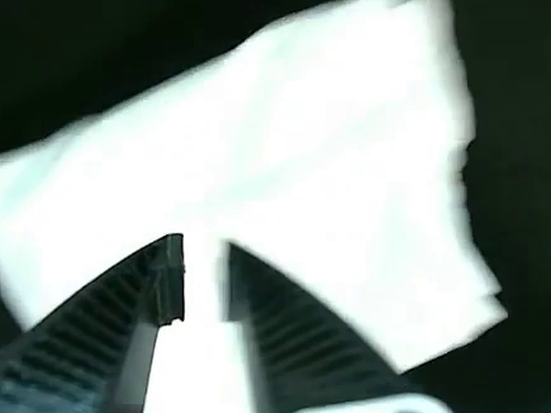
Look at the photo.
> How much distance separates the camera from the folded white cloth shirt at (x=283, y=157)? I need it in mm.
229
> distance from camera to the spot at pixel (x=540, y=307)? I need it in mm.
230
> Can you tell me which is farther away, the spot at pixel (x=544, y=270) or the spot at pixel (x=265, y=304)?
spot at pixel (x=544, y=270)
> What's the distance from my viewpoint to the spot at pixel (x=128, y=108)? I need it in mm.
237
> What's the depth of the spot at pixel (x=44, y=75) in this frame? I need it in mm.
248
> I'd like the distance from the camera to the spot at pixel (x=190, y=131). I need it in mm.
232
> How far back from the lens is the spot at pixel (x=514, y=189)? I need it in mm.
231
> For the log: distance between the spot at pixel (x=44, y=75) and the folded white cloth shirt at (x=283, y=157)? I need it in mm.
114
